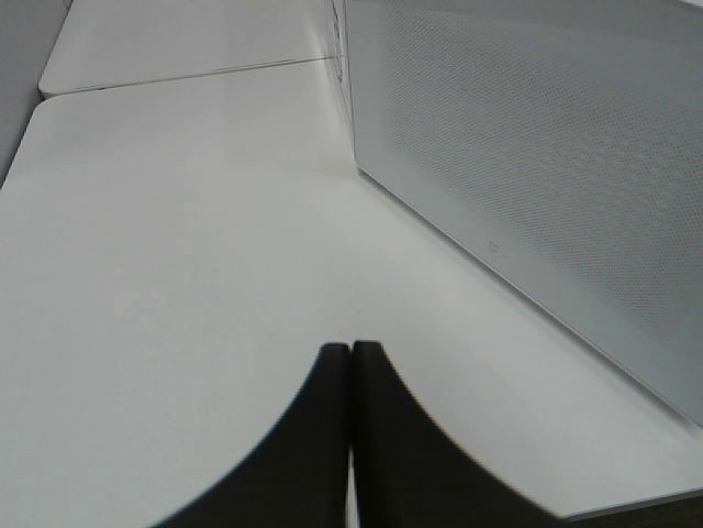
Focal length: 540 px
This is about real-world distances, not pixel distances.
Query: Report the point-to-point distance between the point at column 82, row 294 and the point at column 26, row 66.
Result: roughly 374 millimetres
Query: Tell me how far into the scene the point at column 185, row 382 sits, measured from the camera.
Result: 401 millimetres.
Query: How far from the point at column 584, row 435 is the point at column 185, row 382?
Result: Best guess: 278 millimetres.
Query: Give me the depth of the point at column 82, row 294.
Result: The camera is 463 millimetres from the point at column 82, row 294.
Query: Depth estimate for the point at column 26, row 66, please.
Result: Around 673 millimetres.
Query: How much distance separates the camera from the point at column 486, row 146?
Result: The depth is 364 millimetres.
